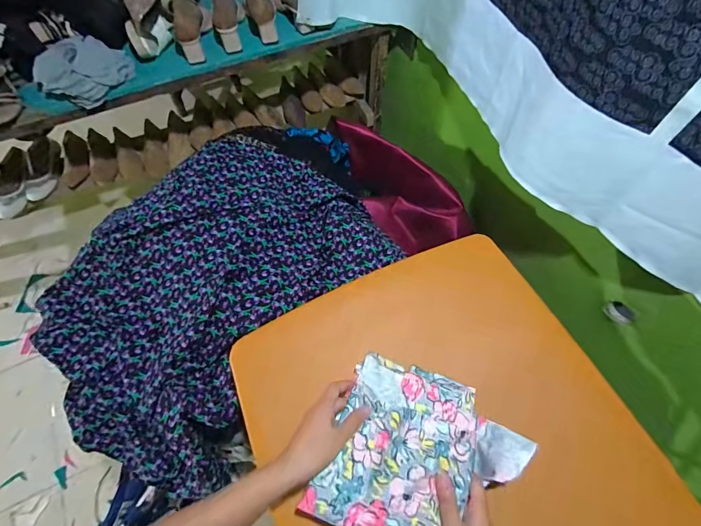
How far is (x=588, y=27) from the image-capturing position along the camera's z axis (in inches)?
21.38

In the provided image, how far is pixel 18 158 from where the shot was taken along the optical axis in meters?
1.315

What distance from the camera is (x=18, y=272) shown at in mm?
1500

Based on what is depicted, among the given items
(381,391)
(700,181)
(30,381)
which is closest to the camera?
(381,391)

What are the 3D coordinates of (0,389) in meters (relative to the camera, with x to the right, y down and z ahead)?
(-1.128, 0.404, 1.305)

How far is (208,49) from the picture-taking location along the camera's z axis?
1.007 meters

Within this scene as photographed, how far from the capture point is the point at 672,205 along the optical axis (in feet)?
2.000

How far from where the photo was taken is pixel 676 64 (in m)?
0.477

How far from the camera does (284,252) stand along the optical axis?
2.418 feet

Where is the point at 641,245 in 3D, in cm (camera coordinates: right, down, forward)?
(57.2, -3.5, 69.9)

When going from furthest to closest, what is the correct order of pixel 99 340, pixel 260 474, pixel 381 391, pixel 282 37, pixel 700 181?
pixel 282 37, pixel 99 340, pixel 700 181, pixel 381 391, pixel 260 474

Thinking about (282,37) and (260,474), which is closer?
(260,474)

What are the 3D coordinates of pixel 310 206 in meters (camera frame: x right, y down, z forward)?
(-0.085, -0.125, 0.818)

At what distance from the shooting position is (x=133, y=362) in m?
0.663

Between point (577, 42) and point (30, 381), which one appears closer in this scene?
point (577, 42)

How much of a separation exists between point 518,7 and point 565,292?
0.720 m

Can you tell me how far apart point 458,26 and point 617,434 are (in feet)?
3.032

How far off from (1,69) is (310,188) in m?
0.829

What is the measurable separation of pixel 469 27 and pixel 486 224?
2.019 feet

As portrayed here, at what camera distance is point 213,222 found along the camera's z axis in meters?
0.731

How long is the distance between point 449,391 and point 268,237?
0.442 metres

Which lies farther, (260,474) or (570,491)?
(570,491)

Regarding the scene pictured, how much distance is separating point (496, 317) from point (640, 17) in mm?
532
